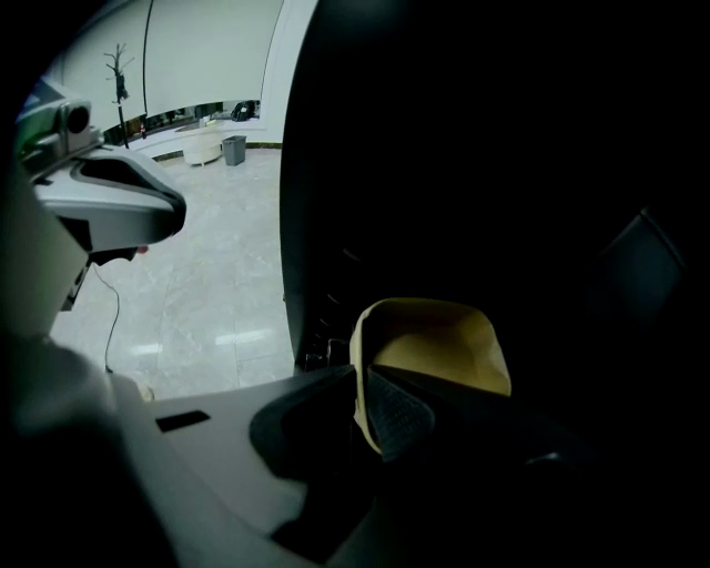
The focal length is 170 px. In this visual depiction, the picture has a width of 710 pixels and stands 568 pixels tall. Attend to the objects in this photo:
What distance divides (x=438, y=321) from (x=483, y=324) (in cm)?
5.3

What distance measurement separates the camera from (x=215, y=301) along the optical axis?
652 mm

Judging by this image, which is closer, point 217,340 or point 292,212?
point 292,212

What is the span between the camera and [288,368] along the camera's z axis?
0.629 meters

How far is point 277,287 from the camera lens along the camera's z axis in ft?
2.644

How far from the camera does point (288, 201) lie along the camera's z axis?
0.095 meters

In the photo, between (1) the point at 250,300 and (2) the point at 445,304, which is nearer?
(2) the point at 445,304

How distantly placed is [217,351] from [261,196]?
118.0cm

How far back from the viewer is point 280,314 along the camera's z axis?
2.427ft

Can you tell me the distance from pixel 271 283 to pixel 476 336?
880 mm

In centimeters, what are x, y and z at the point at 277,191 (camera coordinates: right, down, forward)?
(-71.4, -81.0, 125.4)

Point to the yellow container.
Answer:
(445,345)

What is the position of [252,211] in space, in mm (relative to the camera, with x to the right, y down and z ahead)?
(-786, -535, 1037)

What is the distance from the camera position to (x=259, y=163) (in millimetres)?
1455

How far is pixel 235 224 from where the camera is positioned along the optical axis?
927 mm

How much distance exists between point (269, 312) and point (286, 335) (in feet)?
0.471

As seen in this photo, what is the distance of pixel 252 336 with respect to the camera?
642mm

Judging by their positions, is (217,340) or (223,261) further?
(223,261)
